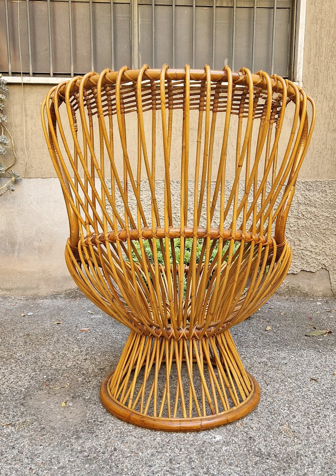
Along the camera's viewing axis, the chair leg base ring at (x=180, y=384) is 1.55 m out.
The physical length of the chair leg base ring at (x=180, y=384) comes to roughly 0.46 m.
